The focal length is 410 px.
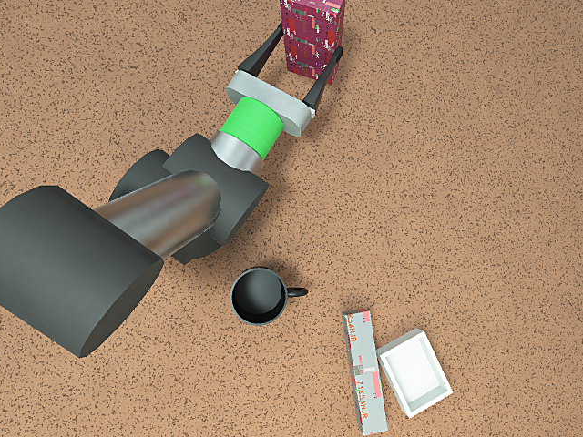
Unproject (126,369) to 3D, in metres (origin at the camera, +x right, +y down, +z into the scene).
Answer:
(-0.265, 0.243, 0.674)

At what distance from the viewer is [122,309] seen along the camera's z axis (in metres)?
0.380

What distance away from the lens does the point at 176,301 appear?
0.690 metres

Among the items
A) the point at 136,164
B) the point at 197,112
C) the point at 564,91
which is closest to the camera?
the point at 136,164

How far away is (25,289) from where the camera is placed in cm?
32.9

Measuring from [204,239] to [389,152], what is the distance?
38.6 centimetres

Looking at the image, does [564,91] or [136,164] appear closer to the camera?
[136,164]

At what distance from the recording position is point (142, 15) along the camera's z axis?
729mm

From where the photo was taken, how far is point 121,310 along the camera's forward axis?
1.243 ft

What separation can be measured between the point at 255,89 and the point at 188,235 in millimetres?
234

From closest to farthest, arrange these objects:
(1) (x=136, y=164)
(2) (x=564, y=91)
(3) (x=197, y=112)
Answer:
1. (1) (x=136, y=164)
2. (3) (x=197, y=112)
3. (2) (x=564, y=91)

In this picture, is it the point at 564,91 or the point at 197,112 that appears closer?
the point at 197,112

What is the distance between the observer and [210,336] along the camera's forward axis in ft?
2.262

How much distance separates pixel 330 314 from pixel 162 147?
0.410m

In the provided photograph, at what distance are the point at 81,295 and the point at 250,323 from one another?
302 mm

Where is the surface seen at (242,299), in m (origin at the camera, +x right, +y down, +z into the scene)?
(-0.082, 0.138, 0.695)

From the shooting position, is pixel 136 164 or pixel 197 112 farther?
pixel 197 112

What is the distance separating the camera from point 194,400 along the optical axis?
2.225 ft

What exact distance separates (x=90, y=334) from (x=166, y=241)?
0.404ft

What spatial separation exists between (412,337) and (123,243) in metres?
0.513

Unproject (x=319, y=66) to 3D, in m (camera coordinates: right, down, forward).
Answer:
(0.046, -0.244, 0.650)

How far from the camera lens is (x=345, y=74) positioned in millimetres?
753

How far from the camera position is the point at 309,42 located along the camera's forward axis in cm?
60.0
